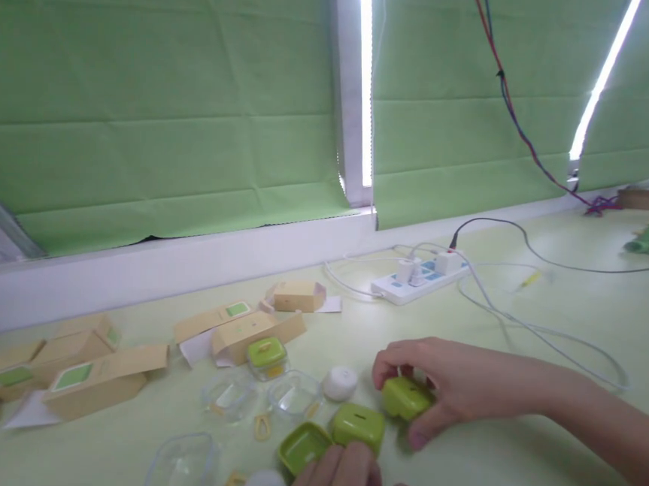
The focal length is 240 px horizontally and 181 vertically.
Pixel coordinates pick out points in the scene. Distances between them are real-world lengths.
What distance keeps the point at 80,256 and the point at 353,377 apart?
1.760ft

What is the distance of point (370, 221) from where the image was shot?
24.64 inches

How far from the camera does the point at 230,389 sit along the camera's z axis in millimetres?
282

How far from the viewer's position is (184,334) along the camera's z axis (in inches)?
13.31

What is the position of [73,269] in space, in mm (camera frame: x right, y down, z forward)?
(-464, 65, 415)

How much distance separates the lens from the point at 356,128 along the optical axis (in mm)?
584

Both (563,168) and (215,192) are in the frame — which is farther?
(563,168)

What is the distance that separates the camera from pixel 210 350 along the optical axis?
0.318m

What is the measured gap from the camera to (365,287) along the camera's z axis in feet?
1.585

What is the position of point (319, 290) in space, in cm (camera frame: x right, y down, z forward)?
(-0.9, 11.2, 43.6)

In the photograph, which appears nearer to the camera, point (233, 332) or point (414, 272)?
point (233, 332)

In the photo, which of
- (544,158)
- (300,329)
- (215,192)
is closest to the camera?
(300,329)

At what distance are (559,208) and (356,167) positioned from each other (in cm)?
74.4

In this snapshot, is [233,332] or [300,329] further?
[300,329]

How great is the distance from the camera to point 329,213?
693 millimetres

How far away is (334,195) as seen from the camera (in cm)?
68.3

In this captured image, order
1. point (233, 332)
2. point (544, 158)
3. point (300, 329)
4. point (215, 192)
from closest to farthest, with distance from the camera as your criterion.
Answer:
point (233, 332) < point (300, 329) < point (215, 192) < point (544, 158)

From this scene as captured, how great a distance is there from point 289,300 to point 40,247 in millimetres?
571

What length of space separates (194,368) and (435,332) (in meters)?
0.344

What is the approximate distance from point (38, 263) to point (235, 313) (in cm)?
42.2

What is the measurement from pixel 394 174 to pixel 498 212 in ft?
1.357

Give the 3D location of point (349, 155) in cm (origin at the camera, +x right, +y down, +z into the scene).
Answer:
(6.0, -28.3, 61.4)

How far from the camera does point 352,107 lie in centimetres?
55.9
